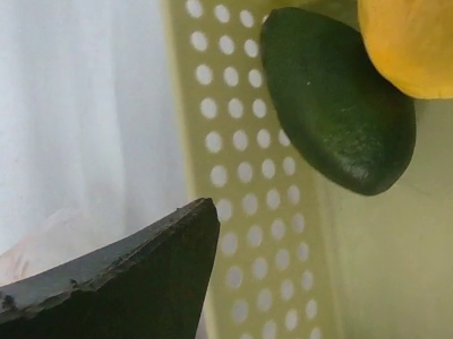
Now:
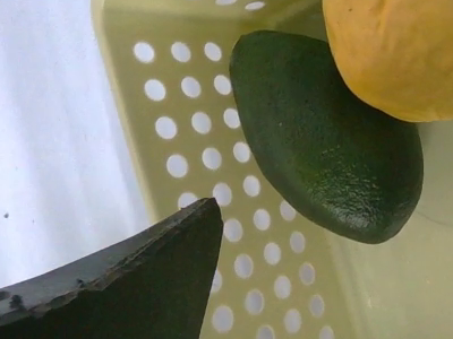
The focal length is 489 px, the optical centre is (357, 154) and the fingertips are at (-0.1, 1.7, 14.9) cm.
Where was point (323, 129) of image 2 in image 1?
[344, 91]
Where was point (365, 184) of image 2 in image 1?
[371, 141]
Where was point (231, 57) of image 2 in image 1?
[263, 25]
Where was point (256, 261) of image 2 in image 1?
[260, 202]
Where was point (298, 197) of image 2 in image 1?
[312, 145]
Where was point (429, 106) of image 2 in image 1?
[434, 84]
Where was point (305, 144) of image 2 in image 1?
[327, 101]
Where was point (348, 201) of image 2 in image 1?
[355, 153]
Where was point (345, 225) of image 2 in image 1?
[349, 174]
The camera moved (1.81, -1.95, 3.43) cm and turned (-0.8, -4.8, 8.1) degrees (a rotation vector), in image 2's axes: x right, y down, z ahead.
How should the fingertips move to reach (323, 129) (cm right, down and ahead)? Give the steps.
Match in image 1: (344, 91)
Lens distortion: small
Without the rotation = (344, 91) rotated by (0.8, 4.8, -8.1) degrees = (376, 84)
Parallax in x = 376 - 323 = 53 px
Pixels from centre = 376 - 357 = 19 px
Depth = (focal length × move right - pixels from centre × move ahead) / parallax = (489 × 1.81 - 19 × 3.43) / 53 = (885.09 - 65.17) / 53 = 819.92 / 53 = 15.5 cm
Right of the camera = (x - centre x) × depth / focal length = (323 - 357) × 15.5 / 489 = -1.1 cm
Down from the camera = (y - centre y) × depth / focal length = (129 - 154) × 15.5 / 489 = -0.8 cm
Offset = (right, down, depth) - fingertips = (-1.1, -0.8, 15.5) - (-0.1, 1.7, 14.9) = (-1.0, -2.5, 0.6) cm
If I closed now, would that point be between the fingertips? no
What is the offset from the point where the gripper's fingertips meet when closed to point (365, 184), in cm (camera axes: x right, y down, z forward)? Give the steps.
Match in image 1: (371, 141)
Lens distortion: small
Without the rotation = (371, 141) rotated by (0.8, 4.8, -8.1) degrees = (410, 129)
Parallax in y = 129 - 184 = -55 px
Pixels from centre = 129 - 154 = -25 px
Depth = (focal length × move down - pixels from centre × move ahead) / parallax = (489 × (-1.95) - (-25) × 3.43) / (-55) = (-953.55 - (-85.75)) / (-55) = -867.8 / (-55) = 15.8 cm
Right of the camera = (x - centre x) × depth / focal length = (365 - 357) × 15.8 / 489 = 0.3 cm
Down from the camera = (y - centre y) × depth / focal length = (184 - 154) × 15.8 / 489 = 1.0 cm
Offset = (right, down, depth) - fingertips = (0.3, 1.0, 15.8) - (-0.1, 1.7, 14.9) = (0.4, -0.7, 0.9) cm
If I closed now, would that point be between the fingertips? maybe
